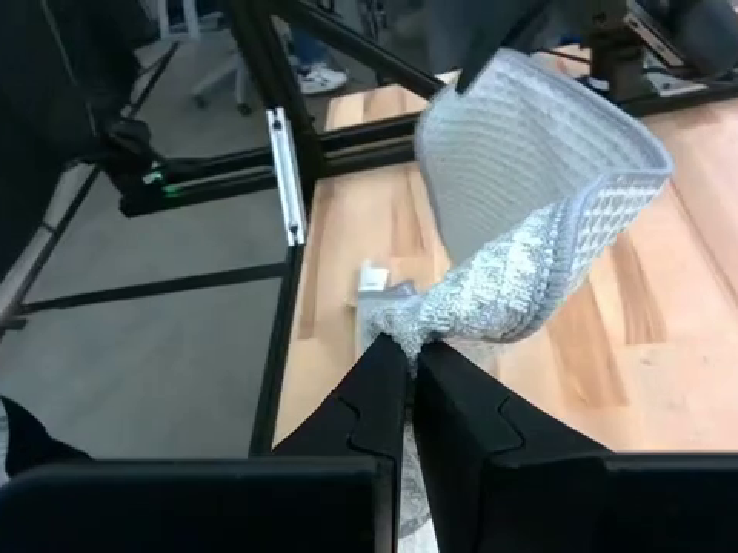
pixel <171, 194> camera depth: 67.5cm
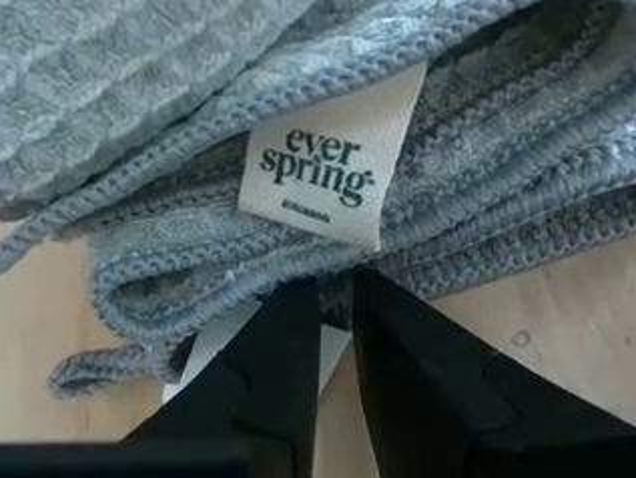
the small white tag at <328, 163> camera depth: 8.8cm
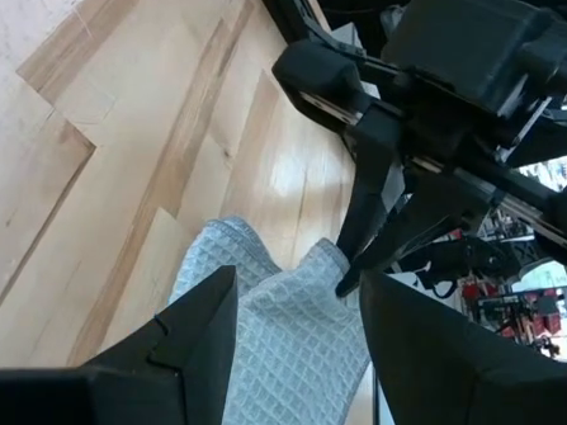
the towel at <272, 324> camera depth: 20.0cm
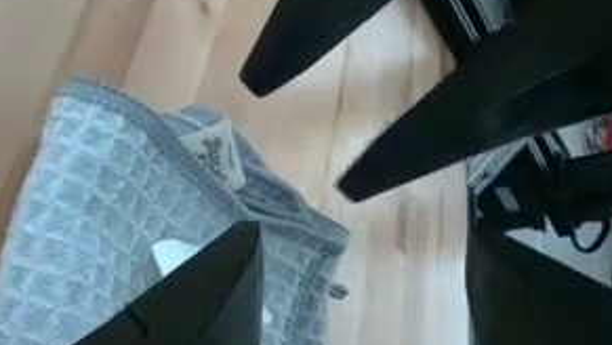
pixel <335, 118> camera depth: 34.8cm
